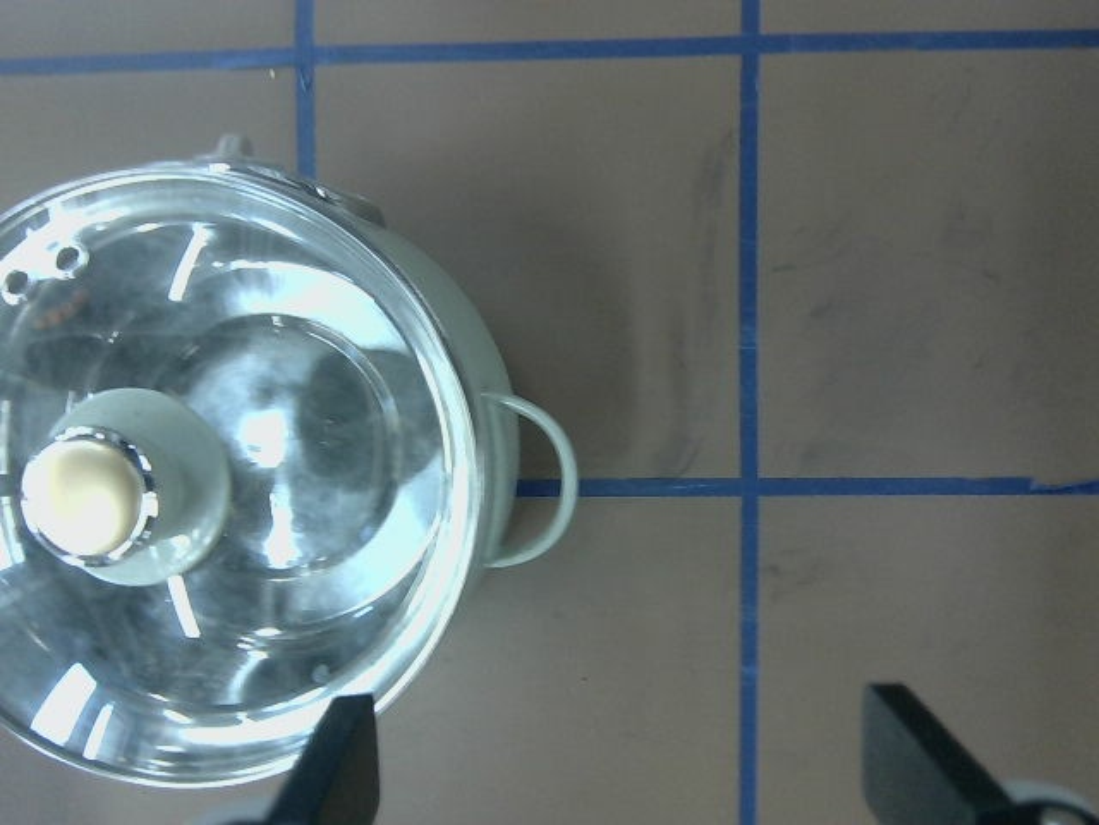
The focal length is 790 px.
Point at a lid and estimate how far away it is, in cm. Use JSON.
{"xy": [146, 430], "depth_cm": 29.0}
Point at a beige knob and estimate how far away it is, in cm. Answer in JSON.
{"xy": [81, 485], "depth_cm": 27.0}
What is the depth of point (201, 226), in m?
0.342
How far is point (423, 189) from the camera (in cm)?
43.4
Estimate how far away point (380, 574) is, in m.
0.357
